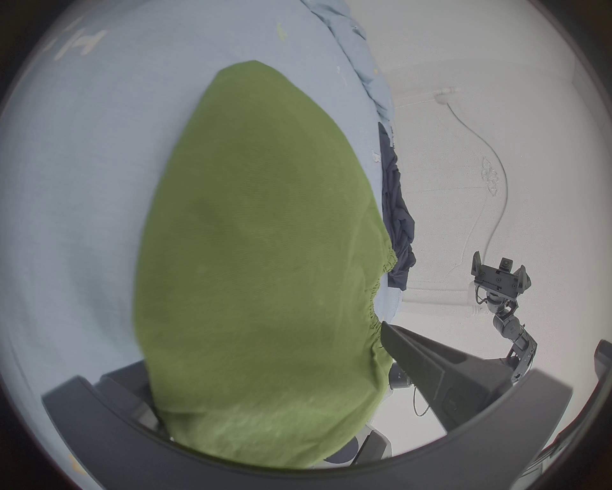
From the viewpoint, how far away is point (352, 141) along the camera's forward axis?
26.3cm

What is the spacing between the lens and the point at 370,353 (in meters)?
0.16

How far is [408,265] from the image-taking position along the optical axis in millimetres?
462

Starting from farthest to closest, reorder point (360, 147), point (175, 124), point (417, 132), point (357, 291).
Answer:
1. point (417, 132)
2. point (360, 147)
3. point (357, 291)
4. point (175, 124)

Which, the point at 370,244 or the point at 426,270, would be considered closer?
the point at 370,244

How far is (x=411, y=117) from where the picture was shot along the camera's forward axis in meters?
0.81

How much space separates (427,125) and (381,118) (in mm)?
452

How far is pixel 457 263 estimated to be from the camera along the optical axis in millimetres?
652

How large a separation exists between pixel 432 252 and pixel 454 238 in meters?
0.14

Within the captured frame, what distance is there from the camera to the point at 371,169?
0.36 m

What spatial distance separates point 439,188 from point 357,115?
734mm

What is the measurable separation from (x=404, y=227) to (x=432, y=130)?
0.86 m

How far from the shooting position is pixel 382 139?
49.0 centimetres

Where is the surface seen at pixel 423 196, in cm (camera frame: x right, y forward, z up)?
(65.1, 77.9, 27.4)

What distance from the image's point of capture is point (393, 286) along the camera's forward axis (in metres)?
0.50

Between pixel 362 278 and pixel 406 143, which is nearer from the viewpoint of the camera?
pixel 362 278

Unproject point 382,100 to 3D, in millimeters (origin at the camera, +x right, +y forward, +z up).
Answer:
(318, 511, 604)

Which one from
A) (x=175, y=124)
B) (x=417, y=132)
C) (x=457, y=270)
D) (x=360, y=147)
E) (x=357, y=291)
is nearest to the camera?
(x=175, y=124)

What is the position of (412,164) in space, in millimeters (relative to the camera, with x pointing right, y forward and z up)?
(634, 817, 481)

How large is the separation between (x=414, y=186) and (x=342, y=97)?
79.4 cm

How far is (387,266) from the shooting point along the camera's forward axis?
0.664ft

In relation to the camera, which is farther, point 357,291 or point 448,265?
point 448,265
